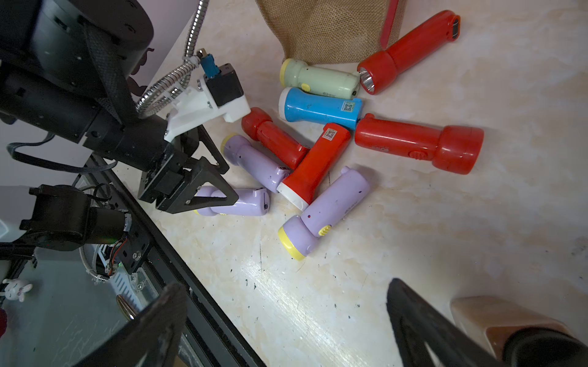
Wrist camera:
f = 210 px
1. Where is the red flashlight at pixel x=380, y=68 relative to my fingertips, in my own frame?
11.8 cm right, 8.6 cm up, 23.1 cm forward
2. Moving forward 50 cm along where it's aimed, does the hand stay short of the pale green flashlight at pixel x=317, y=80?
no
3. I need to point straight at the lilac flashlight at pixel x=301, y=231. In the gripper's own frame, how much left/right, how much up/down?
1.5 cm right, 7.4 cm down
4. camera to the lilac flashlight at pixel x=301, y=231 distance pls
about 24.3 cm
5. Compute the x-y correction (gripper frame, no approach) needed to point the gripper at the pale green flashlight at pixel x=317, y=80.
4.3 cm right, 7.0 cm up
